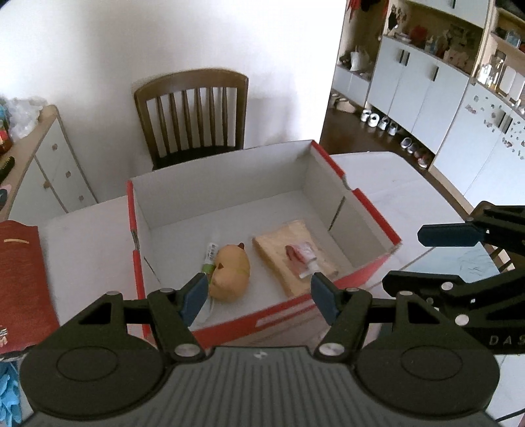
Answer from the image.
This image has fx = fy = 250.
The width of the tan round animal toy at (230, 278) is 42 millimetres.
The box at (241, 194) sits 395 millimetres from the camera.
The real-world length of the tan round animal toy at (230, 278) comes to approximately 72 millimetres.
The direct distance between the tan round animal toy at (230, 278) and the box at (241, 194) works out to 159 millimetres.
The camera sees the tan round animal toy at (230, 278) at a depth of 276 millimetres.
